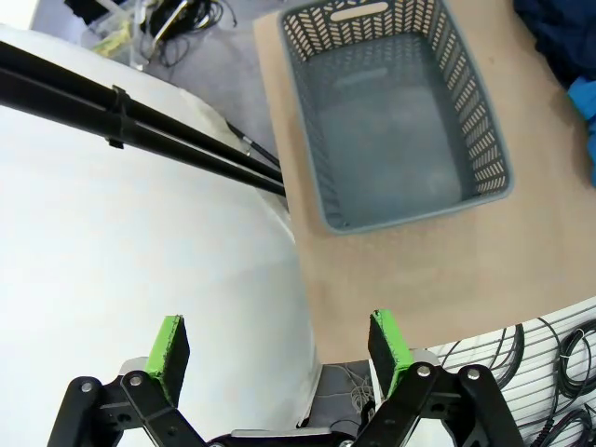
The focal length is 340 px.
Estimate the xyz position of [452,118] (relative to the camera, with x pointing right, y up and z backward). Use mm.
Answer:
(226, 157, -443)

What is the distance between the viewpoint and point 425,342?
45.4 centimetres

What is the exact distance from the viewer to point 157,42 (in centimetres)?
162.0

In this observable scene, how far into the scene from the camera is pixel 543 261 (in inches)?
16.22

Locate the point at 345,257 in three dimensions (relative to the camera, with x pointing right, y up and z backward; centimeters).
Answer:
(7.0, -4.5, -48.7)

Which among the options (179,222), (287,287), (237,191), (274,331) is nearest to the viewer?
(179,222)

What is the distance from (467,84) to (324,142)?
0.220m

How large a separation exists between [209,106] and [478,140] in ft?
4.605

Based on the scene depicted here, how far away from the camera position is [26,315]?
328 mm

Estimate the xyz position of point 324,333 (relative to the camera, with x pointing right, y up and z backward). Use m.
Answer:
(0.040, -0.163, -0.493)

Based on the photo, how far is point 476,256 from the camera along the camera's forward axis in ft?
1.443

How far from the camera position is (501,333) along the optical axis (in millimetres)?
549

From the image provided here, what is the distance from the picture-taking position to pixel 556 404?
49.3cm

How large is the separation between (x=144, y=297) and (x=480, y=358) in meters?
0.640

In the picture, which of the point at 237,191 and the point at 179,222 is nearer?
the point at 179,222

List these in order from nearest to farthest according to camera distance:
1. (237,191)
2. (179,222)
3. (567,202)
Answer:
(567,202)
(179,222)
(237,191)

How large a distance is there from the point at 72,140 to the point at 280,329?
2.419ft

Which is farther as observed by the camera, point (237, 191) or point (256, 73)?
point (256, 73)

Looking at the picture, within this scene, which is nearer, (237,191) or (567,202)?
(567,202)

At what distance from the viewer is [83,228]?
495mm

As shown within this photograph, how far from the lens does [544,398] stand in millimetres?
511

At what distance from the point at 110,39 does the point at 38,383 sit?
6.396 feet

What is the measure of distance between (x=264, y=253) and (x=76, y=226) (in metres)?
0.662
